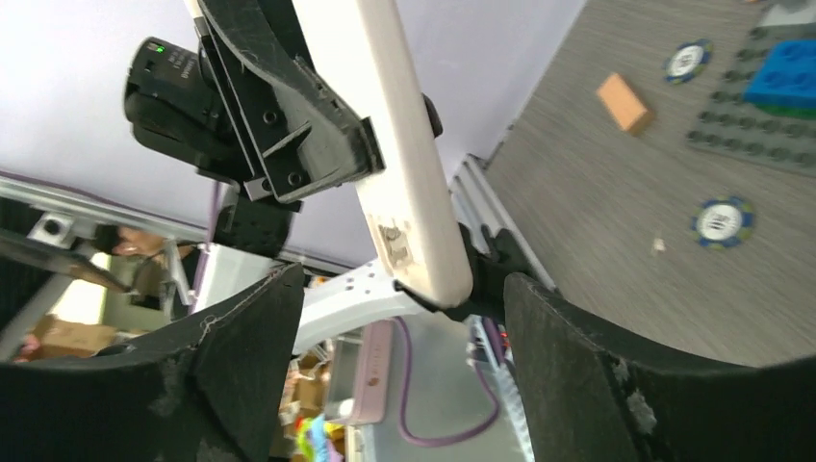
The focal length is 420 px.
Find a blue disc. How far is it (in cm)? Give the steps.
Position in the image: (724, 218)
Endpoints: (723, 196), (723, 247)
Span in pixels = 247 - 196 = 51 px
Real span ~ 3.8 cm
Distance from the camera = focal length * real span / span in pixels = 420 * 3.8 / 51 = 31.3 cm
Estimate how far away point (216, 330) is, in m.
0.09
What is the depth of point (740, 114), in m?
0.30
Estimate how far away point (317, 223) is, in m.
0.74
